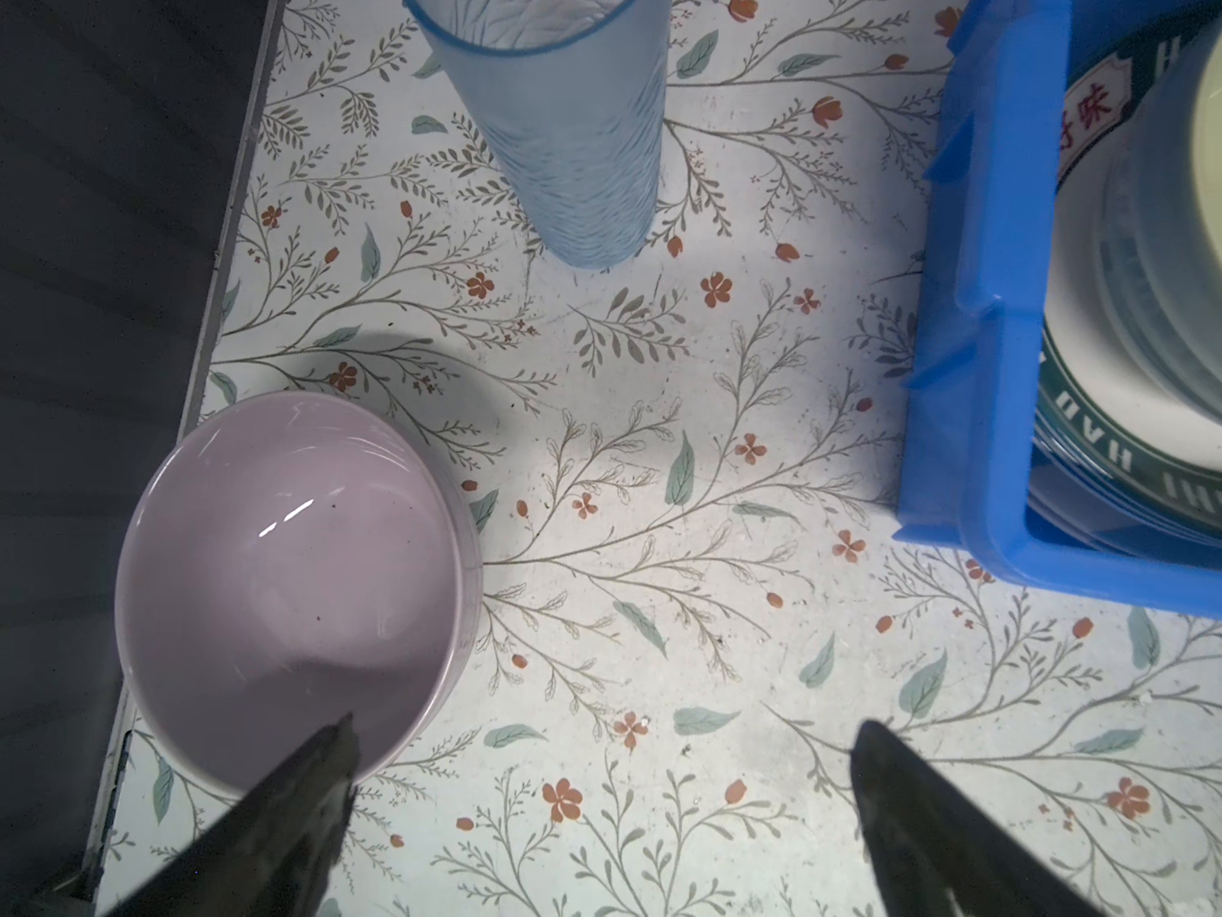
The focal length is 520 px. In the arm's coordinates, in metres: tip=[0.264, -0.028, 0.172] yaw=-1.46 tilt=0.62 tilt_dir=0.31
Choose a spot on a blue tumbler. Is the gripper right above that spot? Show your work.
Blue tumbler: at (560, 127)
Where the gripper would land: (637, 620)
Offset right in the picture ≈ -0.018 m
Offset up in the picture ≈ 0.159 m
Picture right, in the arm's axes = (cos(yaw), sin(yaw)) = (cos(-1.46), sin(-1.46)) = (0.111, -0.994)
Picture up, in the arm's axes = (-sin(yaw), cos(yaw)) = (0.994, 0.111)
Move = offset right × picture right + offset up × picture up = -0.018 × (0.111, -0.994) + 0.159 × (0.994, 0.111) = (0.156, 0.036) m
Goal = tip + move = (0.264, -0.028) + (0.156, 0.036) = (0.420, 0.008) m
Length of the move = √(0.156² + 0.036²) = 0.160 m
Lined up (within 0.02 m)? 0.160 ≥ 0.02, so no
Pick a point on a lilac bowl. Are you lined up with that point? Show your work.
Lilac bowl: at (284, 571)
Where the gripper would land: (637, 620)
Offset right in the picture ≈ -0.192 m
Offset up in the picture ≈ 0.020 m
Picture right, in the arm's axes = (cos(yaw), sin(yaw)) = (cos(-1.46), sin(-1.46)) = (0.111, -0.994)
Picture up, in the arm's axes = (-sin(yaw), cos(yaw)) = (0.994, 0.111)
Move = offset right × picture right + offset up × picture up = -0.192 × (0.111, -0.994) + 0.020 × (0.994, 0.111) = (-0.001, 0.193) m
Goal = tip + move = (0.264, -0.028) + (-0.001, 0.193) = (0.263, 0.165) m
Length of the move = √((-0.001)² + 0.193²) = 0.193 m
Lined up (within 0.02 m)? 0.193 ≥ 0.02, so no
